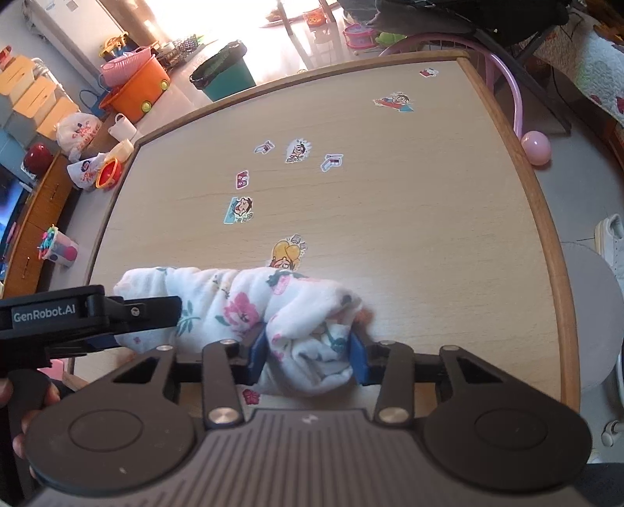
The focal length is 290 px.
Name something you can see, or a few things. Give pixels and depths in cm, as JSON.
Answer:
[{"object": "teal bin", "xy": [226, 74], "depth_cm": 91.2}]

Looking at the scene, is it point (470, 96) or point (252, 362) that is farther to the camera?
point (470, 96)

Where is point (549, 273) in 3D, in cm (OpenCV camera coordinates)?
(15.3, 0.8, 13.6)

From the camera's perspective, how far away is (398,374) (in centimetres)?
7.4

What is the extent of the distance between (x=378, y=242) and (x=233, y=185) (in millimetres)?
145

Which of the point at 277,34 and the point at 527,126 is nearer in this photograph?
the point at 527,126

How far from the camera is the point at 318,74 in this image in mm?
284

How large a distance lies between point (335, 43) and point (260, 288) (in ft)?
4.997

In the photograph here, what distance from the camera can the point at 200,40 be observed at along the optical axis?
191.4 cm

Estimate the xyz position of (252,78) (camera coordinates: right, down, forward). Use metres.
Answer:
(-0.237, -0.768, 1.027)

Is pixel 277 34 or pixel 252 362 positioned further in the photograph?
pixel 277 34

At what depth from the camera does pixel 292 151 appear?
0.247 m

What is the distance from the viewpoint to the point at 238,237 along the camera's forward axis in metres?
0.226

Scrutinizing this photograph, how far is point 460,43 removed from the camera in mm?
434

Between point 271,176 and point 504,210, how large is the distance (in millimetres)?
188

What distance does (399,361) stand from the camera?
0.269 ft

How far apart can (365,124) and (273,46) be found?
1650mm

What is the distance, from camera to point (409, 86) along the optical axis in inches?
9.39
